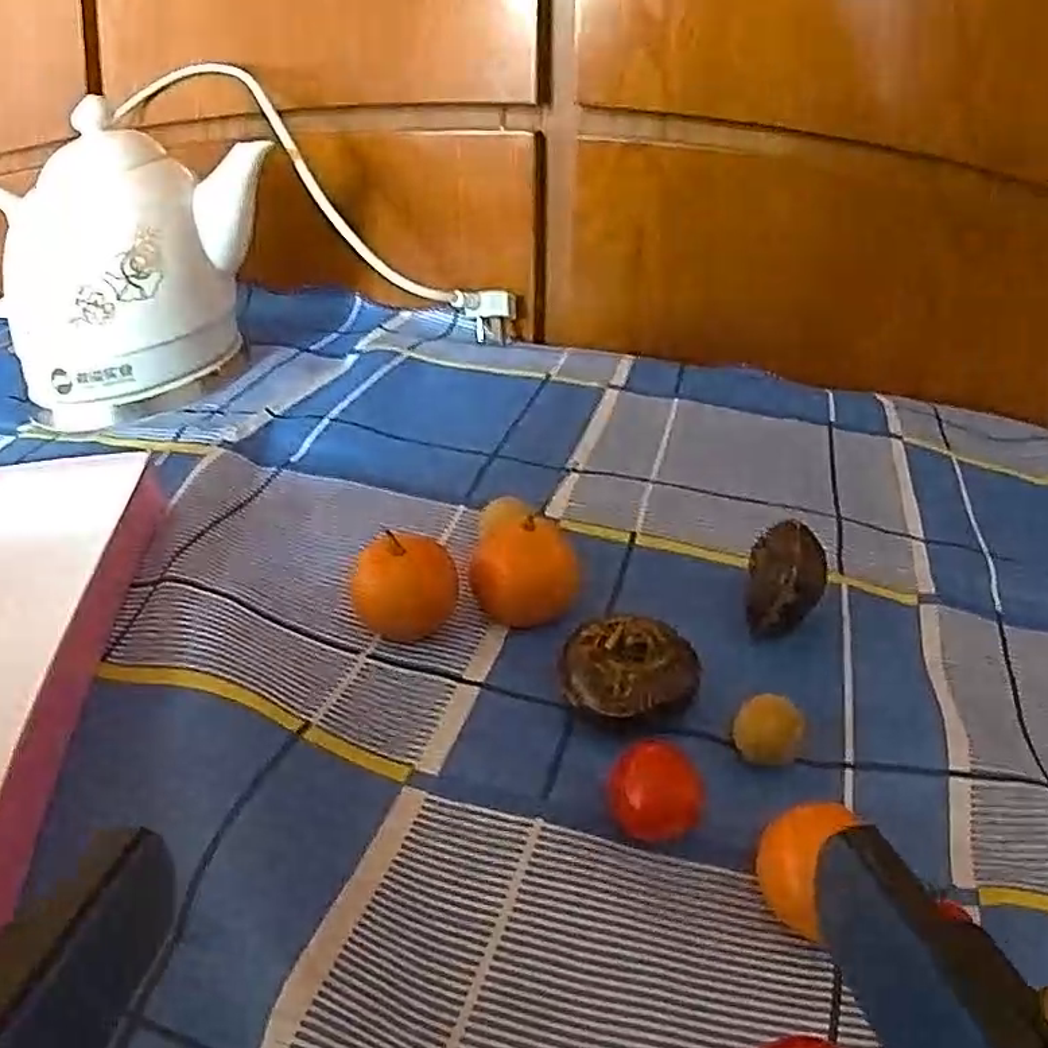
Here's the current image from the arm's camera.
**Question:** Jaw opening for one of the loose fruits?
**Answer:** 2.9cm, roughly.

